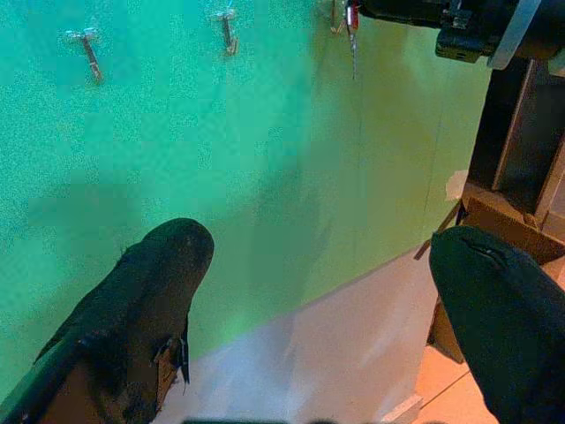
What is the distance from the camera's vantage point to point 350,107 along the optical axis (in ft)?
1.06

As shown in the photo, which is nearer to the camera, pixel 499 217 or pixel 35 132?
pixel 35 132

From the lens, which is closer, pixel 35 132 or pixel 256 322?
pixel 35 132

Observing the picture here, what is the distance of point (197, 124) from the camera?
25.4 centimetres

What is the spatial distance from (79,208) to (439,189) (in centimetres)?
41.0

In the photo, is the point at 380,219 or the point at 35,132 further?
the point at 380,219

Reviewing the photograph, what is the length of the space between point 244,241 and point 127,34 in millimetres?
183

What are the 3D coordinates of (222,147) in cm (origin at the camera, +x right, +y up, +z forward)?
(-4.9, 4.8, 27.3)

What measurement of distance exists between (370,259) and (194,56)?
316mm

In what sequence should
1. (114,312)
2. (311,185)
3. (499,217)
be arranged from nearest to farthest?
(114,312), (311,185), (499,217)

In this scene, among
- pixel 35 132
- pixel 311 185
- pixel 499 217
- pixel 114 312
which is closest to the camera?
pixel 114 312

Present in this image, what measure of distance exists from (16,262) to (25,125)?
8.9 centimetres

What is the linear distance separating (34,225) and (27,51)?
0.336ft

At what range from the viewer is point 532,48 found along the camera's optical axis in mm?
199

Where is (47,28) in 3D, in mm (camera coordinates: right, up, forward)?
(-125, 96, 187)

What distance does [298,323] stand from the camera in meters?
0.43

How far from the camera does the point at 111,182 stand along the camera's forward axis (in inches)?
9.41

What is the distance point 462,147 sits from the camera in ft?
1.50

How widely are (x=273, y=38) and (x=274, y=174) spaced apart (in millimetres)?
106

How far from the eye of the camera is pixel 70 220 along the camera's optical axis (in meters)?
0.23

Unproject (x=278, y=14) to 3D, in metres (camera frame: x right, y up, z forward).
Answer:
(-0.005, 0.138, 0.252)

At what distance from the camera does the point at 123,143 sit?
233 millimetres

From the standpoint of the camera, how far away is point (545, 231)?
0.95 metres
